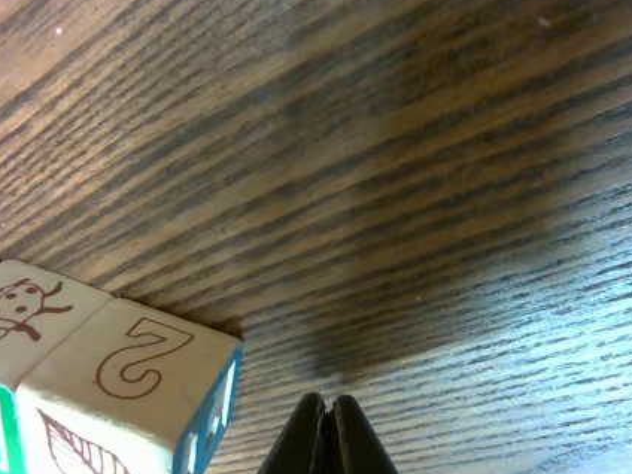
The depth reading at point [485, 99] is 7.2 centimetres.
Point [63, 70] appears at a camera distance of 8.9 centimetres.
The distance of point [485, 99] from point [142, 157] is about 6.2 centimetres.
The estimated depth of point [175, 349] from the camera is 9.8 centimetres.
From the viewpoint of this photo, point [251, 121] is 8.3 centimetres away.
